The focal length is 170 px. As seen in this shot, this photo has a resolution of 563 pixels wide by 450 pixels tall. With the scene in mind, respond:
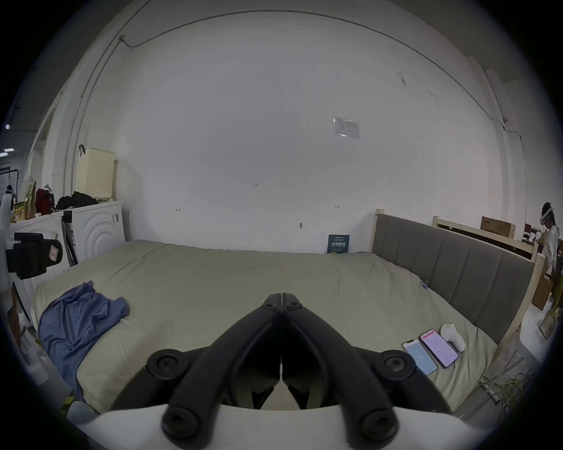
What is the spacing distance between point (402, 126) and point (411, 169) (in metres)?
0.407

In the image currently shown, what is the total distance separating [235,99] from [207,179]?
0.681m

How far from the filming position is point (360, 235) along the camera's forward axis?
1.247m

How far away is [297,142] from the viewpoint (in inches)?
43.96

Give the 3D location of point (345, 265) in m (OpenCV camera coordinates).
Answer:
(0.370, 0.235, 0.905)

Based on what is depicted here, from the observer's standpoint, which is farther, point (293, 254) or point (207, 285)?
point (293, 254)

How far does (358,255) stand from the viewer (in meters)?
1.091

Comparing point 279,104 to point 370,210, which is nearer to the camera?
point 279,104

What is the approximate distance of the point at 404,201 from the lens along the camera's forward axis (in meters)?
1.205

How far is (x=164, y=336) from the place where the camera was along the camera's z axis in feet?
1.079

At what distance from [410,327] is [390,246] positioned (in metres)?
0.646

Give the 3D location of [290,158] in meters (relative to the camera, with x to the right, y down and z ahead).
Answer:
(0.062, -0.480, 1.136)

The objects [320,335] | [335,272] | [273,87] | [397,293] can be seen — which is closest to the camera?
[320,335]

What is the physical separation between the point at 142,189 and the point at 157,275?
3.214 ft

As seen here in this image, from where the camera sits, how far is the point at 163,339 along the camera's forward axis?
31.6 cm

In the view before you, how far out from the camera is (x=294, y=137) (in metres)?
1.108

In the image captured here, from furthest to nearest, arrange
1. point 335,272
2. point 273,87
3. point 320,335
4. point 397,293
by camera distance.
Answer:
point 273,87, point 335,272, point 397,293, point 320,335

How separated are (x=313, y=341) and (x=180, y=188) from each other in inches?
54.93

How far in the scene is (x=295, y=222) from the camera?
1.216 m

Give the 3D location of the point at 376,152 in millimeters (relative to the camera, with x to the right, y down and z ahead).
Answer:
(775, -594, 1132)

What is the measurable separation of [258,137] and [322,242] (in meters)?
0.924

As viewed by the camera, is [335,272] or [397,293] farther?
[335,272]

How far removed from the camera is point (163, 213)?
3.837 feet
